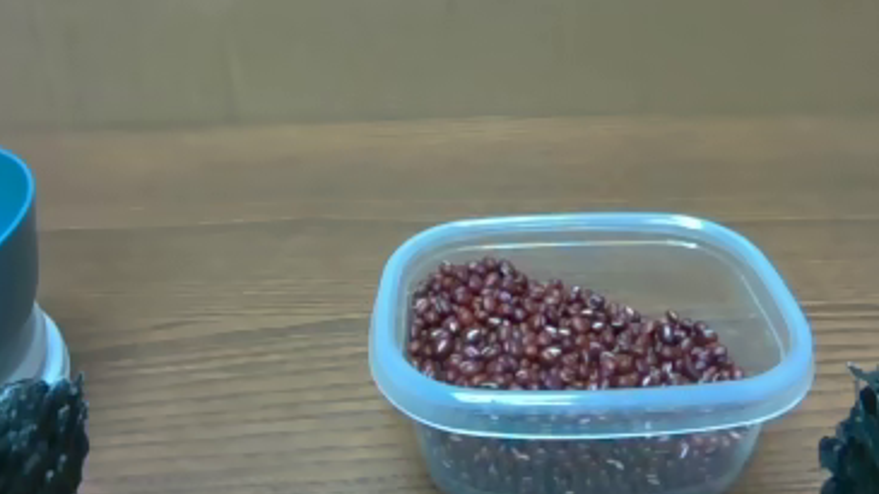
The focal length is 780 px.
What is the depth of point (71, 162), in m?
0.580
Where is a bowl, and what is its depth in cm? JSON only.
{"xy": [531, 451], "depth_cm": 26.5}
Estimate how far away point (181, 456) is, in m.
0.325
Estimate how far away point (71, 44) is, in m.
0.610
